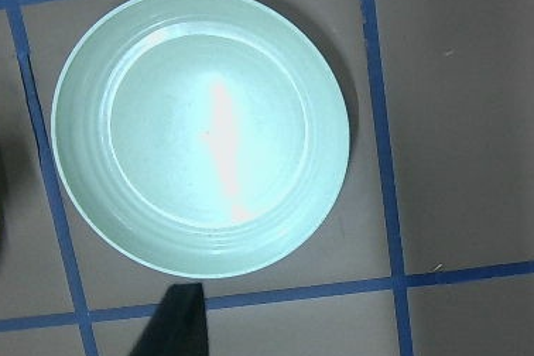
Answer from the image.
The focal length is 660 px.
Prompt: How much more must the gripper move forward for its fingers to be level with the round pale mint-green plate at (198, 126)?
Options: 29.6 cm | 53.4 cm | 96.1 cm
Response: 29.6 cm

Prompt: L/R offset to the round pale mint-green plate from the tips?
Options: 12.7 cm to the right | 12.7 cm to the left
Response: 12.7 cm to the left

